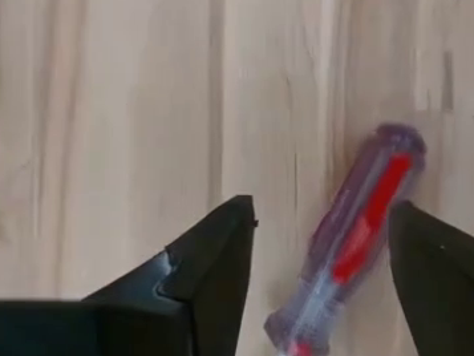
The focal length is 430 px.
if the hand moves 11 cm straight ahead, does it still fall short of the red-handled screwdriver

No

Camera view: the red-handled screwdriver left or right of the gripper?

Right

